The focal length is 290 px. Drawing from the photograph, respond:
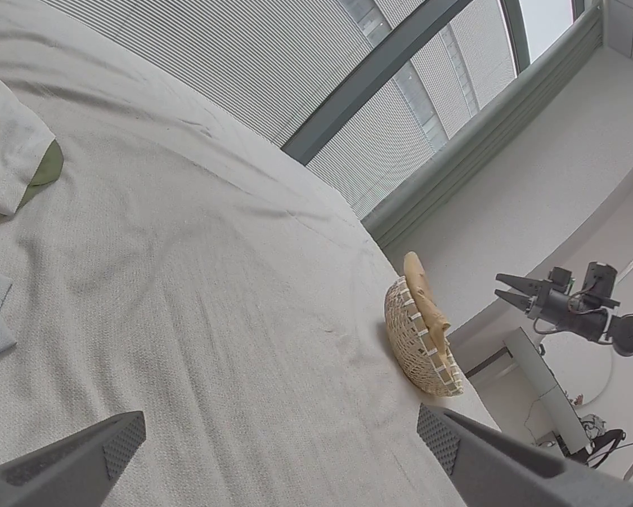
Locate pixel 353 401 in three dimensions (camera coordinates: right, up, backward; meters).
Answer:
(0.052, -0.191, -0.355)

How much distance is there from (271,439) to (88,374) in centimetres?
16.1

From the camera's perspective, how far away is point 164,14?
2.548 feet

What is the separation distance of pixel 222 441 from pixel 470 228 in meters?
2.095

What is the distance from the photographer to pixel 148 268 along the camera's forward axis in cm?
24.5

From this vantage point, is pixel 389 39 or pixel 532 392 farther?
pixel 532 392

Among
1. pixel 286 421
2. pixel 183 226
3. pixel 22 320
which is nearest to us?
pixel 22 320

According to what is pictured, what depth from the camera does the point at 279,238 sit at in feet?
1.728

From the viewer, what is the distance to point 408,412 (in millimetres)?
439

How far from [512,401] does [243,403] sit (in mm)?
2538

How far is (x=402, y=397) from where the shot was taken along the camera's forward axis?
1.492 feet

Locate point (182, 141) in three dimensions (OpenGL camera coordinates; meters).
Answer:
(-0.243, 0.211, -0.487)

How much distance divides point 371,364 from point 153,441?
1.209ft

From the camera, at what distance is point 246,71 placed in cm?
108.7

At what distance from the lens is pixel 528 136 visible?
1813 mm

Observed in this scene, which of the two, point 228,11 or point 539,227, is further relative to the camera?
point 539,227

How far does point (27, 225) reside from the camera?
16.4 centimetres

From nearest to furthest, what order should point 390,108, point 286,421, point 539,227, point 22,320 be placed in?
point 22,320 < point 286,421 < point 390,108 < point 539,227

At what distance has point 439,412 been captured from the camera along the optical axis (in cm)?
8.6

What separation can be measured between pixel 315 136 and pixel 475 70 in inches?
42.50

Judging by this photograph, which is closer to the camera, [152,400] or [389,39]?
[152,400]

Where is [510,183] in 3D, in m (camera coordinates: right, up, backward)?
(1.349, 0.484, -1.836)

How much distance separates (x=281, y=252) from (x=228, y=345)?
0.246 metres
